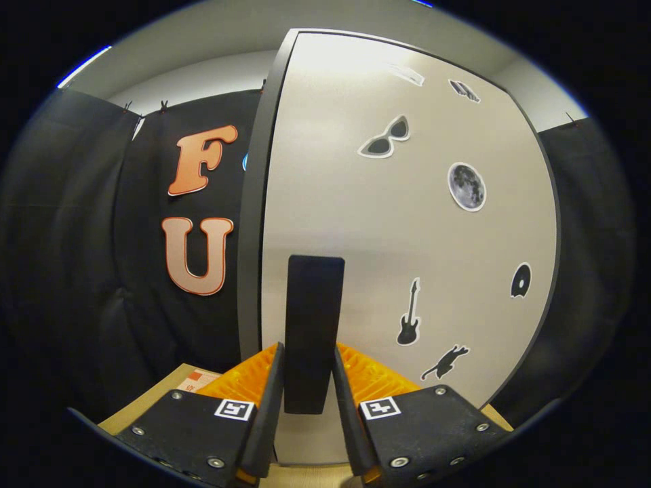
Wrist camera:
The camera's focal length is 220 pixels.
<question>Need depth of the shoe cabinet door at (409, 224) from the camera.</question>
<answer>0.153 m</answer>
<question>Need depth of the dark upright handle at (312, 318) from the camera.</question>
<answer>0.116 m</answer>
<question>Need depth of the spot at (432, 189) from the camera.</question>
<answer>0.153 m</answer>
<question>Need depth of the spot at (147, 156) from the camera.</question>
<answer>0.654 m</answer>
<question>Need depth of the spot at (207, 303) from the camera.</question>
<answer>0.636 m</answer>
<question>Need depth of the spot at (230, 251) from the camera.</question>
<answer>0.629 m</answer>
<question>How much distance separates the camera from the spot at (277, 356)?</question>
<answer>0.112 m</answer>
